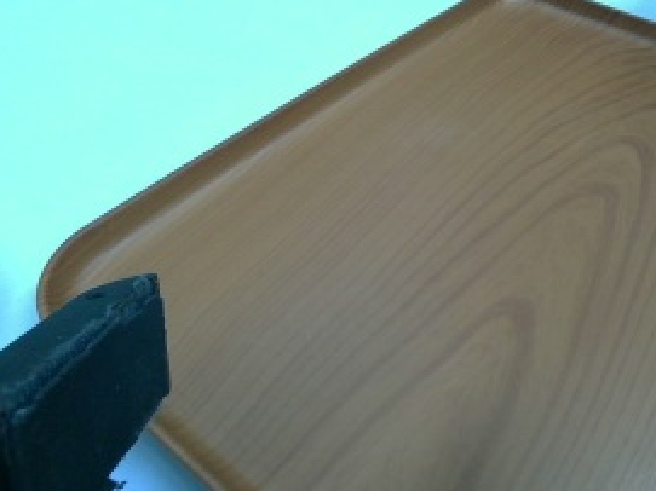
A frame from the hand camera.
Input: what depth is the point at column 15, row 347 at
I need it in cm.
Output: Depth: 6.8cm.
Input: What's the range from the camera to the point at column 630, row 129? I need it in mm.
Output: It's about 269mm away.
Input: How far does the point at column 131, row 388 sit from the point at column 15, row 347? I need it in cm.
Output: 1.7cm
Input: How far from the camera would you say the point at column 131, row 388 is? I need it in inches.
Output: Roughly 3.1in from the viewpoint.
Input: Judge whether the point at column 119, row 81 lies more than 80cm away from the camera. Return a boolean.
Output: false
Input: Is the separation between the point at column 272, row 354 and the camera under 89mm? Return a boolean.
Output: false
